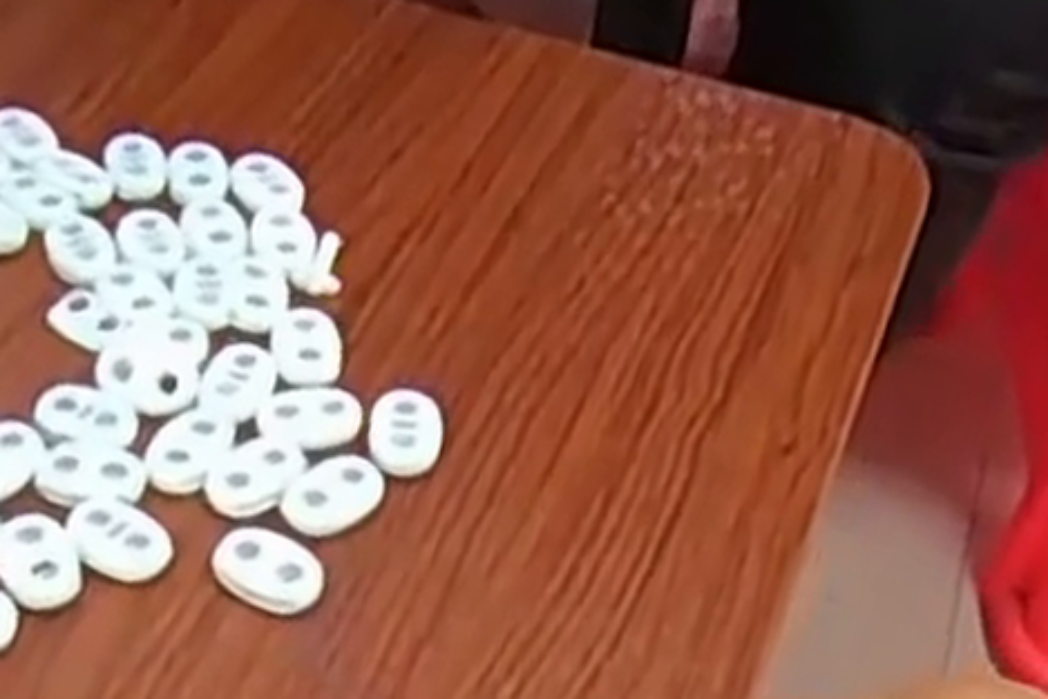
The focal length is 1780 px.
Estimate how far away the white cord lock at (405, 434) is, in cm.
38.2
